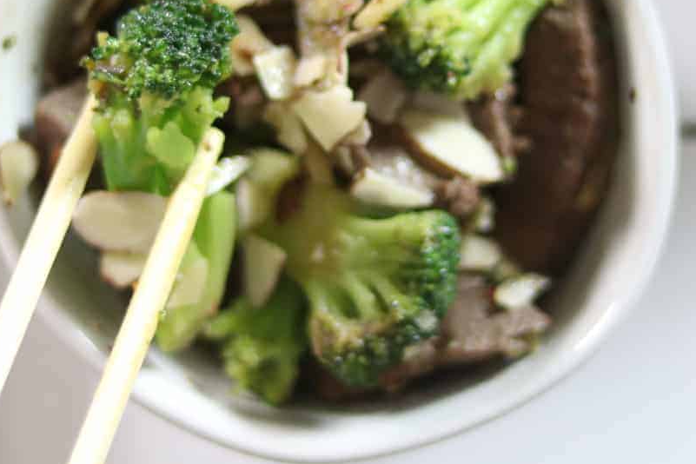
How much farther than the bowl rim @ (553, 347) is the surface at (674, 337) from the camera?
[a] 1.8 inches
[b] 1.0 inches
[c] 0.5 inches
a

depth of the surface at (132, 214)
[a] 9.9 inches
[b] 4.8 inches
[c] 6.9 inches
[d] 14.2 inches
a

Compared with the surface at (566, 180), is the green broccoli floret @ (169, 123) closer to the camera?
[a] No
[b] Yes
b

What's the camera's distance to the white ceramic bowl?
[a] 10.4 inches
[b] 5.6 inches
a

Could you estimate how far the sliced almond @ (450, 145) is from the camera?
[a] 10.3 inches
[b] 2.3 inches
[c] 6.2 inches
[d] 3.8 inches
a

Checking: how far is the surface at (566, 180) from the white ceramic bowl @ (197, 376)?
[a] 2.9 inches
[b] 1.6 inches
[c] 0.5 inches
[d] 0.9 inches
a

